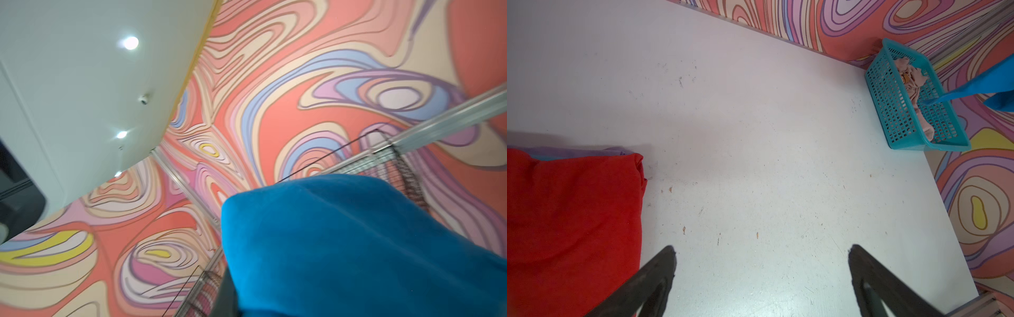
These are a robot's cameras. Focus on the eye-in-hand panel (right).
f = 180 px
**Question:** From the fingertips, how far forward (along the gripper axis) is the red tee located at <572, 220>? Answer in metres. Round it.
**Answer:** 0.08 m.

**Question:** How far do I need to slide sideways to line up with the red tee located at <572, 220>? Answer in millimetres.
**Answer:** Left: 199 mm.

